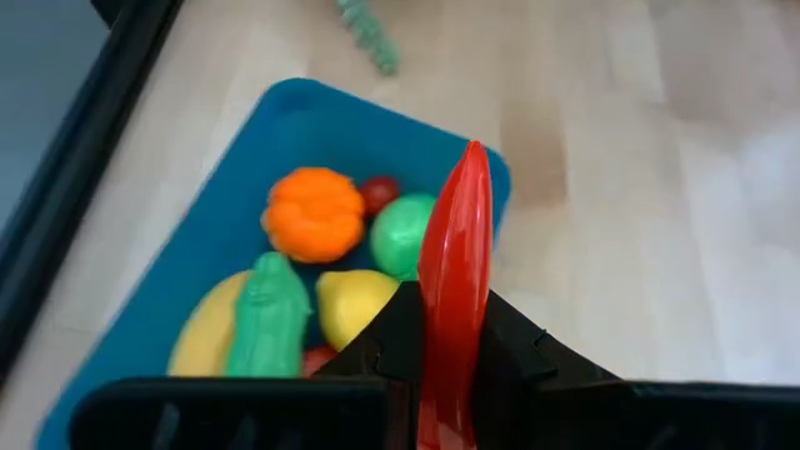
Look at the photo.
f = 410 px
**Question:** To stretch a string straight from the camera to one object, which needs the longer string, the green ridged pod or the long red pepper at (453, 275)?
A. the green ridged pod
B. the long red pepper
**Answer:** A.

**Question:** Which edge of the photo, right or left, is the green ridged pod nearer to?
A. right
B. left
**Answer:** B.

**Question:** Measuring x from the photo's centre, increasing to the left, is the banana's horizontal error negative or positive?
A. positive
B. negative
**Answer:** A.

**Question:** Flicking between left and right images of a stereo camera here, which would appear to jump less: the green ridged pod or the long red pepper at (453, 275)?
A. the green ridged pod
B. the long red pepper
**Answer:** A.

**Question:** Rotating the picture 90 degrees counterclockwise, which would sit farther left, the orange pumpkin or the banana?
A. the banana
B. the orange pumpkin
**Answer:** B.

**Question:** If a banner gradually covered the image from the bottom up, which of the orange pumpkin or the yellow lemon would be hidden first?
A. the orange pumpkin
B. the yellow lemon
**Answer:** B.

